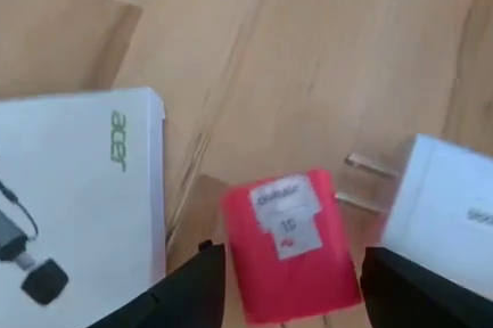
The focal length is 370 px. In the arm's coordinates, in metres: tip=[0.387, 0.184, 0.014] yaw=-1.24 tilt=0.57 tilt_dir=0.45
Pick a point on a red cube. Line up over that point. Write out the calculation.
Red cube: pixel (289, 248)
Where the gripper would land: (298, 257)
Offset right in the picture ≈ -0.003 m
Offset up in the picture ≈ 0.003 m
Picture right, in the arm's axes = (cos(yaw), sin(yaw)) = (cos(-1.24), sin(-1.24)) = (0.325, -0.946)
Picture up, in the arm's axes = (-sin(yaw), cos(yaw)) = (0.946, 0.325)
Move = offset right × picture right + offset up × picture up = -0.003 × (0.325, -0.946) + 0.003 × (0.946, 0.325) = (0.002, 0.004) m
Target = tip + move = (0.387, 0.184) + (0.002, 0.004) = (0.389, 0.188) m
Length of the move = √(0.002² + 0.004²) = 0.004 m
Lined up before the move (within 0.02 m)? 0.004 < 0.02, so yes
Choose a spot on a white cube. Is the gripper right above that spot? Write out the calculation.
White cube: pixel (473, 234)
Where the gripper would land: (298, 257)
Offset right in the picture ≈ 0.049 m
Offset up in the picture ≈ 0.007 m
Picture right, in the arm's axes = (cos(yaw), sin(yaw)) = (cos(-1.24), sin(-1.24)) = (0.325, -0.946)
Picture up, in the arm's axes = (-sin(yaw), cos(yaw)) = (0.946, 0.325)
Move = offset right × picture right + offset up × picture up = 0.049 × (0.325, -0.946) + 0.007 × (0.946, 0.325) = (0.023, -0.044) m
Target = tip + move = (0.387, 0.184) + (0.023, -0.044) = (0.410, 0.140) m
Length of the move = √(0.023² + (-0.044)²) = 0.050 m
Lined up (within 0.02 m)? 0.050 ≥ 0.02, so no
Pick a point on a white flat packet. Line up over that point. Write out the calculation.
White flat packet: pixel (17, 226)
Where the gripper would land: (298, 257)
Offset right in the picture ≈ -0.090 m
Offset up in the picture ≈ 0.010 m
Picture right, in the arm's axes = (cos(yaw), sin(yaw)) = (cos(-1.24), sin(-1.24)) = (0.325, -0.946)
Picture up, in the arm's axes = (-sin(yaw), cos(yaw)) = (0.946, 0.325)
Move = offset right × picture right + offset up × picture up = -0.090 × (0.325, -0.946) + 0.010 × (0.946, 0.325) = (-0.020, 0.088) m
Target = tip + move = (0.387, 0.184) + (-0.020, 0.088) = (0.367, 0.272) m
Length of the move = √((-0.020)² + 0.088²) = 0.090 m
Lined up before the move (within 0.02 m)? 0.090 ≥ 0.02, so no
